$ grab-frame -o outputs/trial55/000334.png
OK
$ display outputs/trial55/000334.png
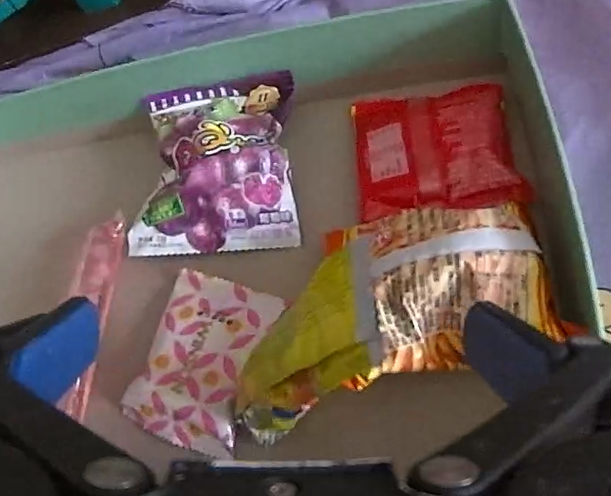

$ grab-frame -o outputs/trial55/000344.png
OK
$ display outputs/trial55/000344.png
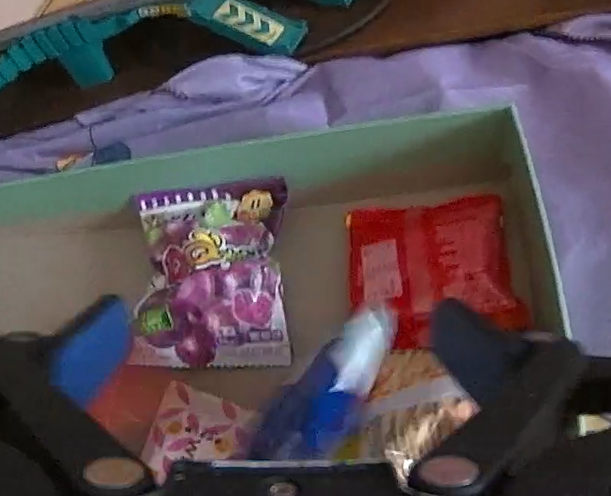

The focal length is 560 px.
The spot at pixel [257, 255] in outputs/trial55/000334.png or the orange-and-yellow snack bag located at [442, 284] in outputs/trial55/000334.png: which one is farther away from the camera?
the spot at pixel [257, 255] in outputs/trial55/000334.png

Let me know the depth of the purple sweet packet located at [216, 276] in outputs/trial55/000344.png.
27.8 centimetres

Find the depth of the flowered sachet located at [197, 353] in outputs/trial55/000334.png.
25.5 centimetres

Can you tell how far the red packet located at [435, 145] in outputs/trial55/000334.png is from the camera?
26.6 centimetres

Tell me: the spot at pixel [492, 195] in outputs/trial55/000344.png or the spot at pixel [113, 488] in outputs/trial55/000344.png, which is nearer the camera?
the spot at pixel [113, 488] in outputs/trial55/000344.png

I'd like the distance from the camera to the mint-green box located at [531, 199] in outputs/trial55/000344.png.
23.5 centimetres

